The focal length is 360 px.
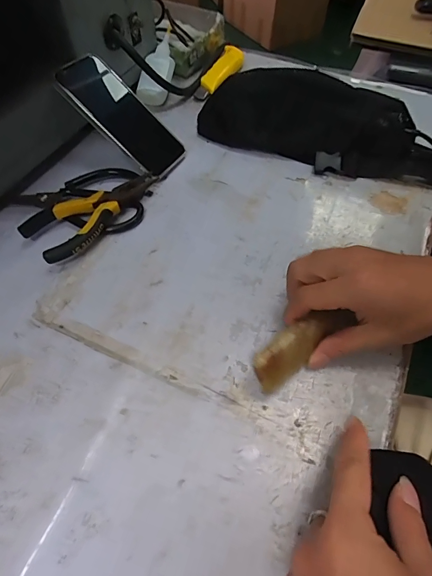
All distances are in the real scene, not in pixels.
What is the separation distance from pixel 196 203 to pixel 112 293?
0.523 feet

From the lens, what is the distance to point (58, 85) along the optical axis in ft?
1.38

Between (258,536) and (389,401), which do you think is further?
(389,401)

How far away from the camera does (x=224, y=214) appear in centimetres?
43.1

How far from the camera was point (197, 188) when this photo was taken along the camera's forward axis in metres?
0.46

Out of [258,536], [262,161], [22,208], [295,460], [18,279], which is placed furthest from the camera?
[262,161]

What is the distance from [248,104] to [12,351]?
410mm

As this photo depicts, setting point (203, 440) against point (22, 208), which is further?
point (22, 208)

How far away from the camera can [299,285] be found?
1.001 ft

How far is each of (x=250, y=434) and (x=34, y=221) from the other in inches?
12.34

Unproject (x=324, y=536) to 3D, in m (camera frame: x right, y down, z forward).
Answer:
(0.057, 0.131, 0.191)

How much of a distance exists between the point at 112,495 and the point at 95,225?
256 millimetres

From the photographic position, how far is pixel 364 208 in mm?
432

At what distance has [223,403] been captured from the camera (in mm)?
305

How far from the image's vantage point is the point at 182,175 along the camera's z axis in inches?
18.53

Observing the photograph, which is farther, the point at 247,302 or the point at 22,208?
the point at 22,208

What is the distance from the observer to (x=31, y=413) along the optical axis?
0.985 ft

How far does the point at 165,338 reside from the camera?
33.8 centimetres

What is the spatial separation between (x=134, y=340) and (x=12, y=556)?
173 mm

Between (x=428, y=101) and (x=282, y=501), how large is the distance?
0.65 meters

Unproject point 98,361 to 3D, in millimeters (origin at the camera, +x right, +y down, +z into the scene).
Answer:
(-106, 66, 326)

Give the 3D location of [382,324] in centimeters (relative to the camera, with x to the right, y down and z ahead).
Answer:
(13.3, 2.9, 28.8)

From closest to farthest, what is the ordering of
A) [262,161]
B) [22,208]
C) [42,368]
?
[42,368], [22,208], [262,161]
